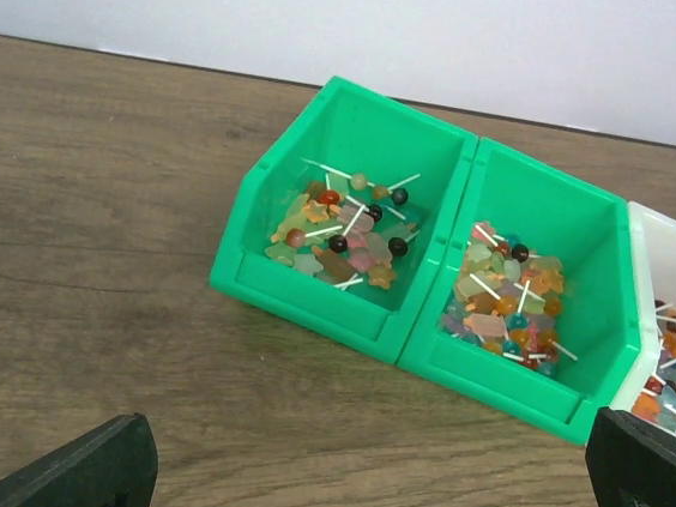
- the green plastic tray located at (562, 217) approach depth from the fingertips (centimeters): 27.9
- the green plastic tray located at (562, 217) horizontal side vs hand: right
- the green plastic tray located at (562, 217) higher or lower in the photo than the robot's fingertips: higher
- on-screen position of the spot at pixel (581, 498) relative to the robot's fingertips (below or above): below
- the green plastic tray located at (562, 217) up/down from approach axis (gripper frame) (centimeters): down by 4.6
